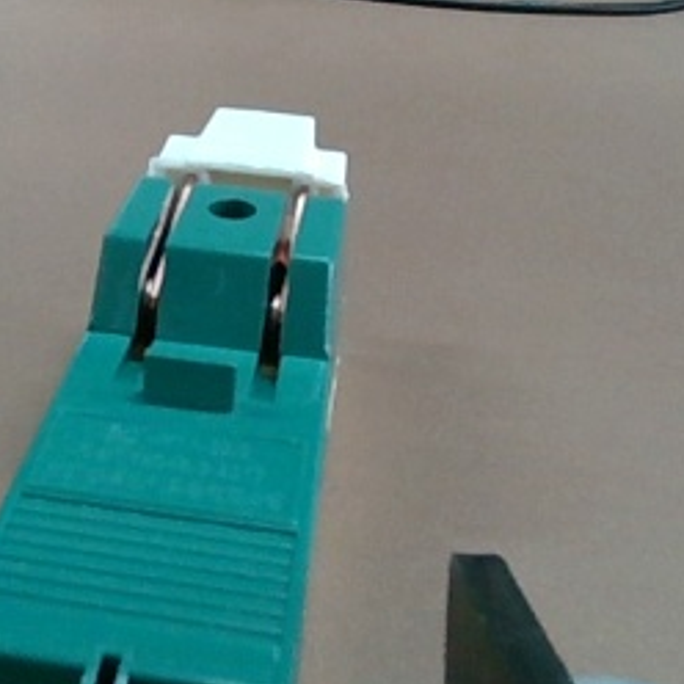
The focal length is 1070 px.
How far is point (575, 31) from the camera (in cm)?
50.6
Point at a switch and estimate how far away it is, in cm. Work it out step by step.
Pixel: (161, 486)
Edges: (27, 451), (318, 486)
Size in pixels = sqrt((318 - 27)**2 + (486 - 451)**2) = 293 px
True size ~ 4.3 cm
Depth = focal length * true size / size in pixels = 1070 * 4.3 / 293 = 15.7 cm
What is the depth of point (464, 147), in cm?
36.2
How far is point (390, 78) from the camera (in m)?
0.43
